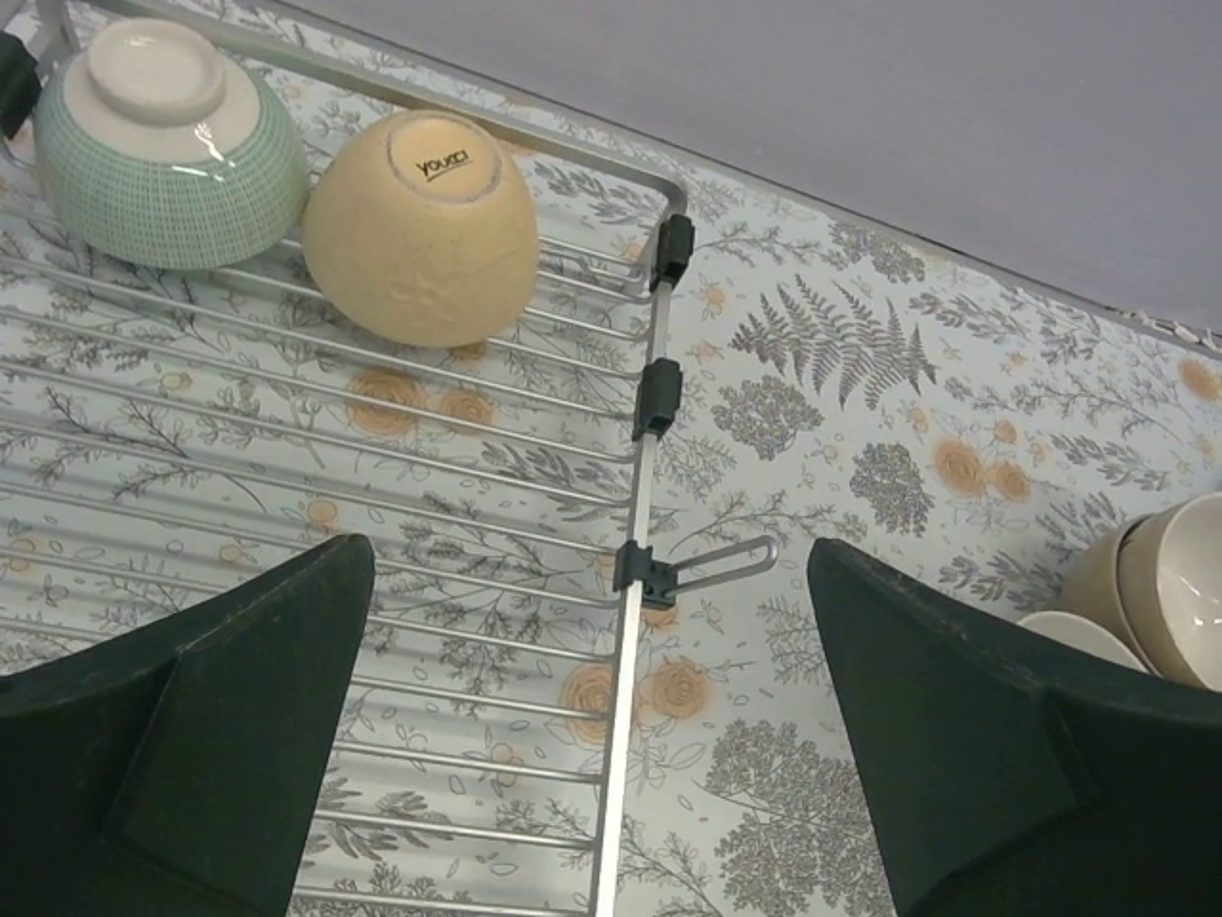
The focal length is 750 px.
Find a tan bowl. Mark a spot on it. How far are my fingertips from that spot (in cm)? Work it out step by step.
Where the fingertips would meet: pixel (589, 556), depth: about 14.9 cm
Tan bowl: pixel (421, 226), depth: about 30.2 cm
Forward = object depth - fingertip depth = 30.2 - 14.9 = 15.3 cm
Right of the fingertips: about -6.9 cm
Down from the fingertips: about -11.5 cm
Straight-line distance = sqrt(forward^2 + right^2 + down^2) = sqrt(15.3^2 + (-6.9)^2 + (-11.5)^2) = 20.3 cm
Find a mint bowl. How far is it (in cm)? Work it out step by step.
Position in the image: (168, 136)
Edges: (100, 248), (238, 63)
Size in the image = sqrt((238 - 100)^2 + (248 - 63)^2) = 231 px
Physical size: about 9.6 cm
Distance from the camera = focal length * physical size / size in the image = 750 * 9.6 / 231 = 31.2 cm
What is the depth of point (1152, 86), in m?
0.461
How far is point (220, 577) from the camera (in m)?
0.320
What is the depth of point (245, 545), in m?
0.329
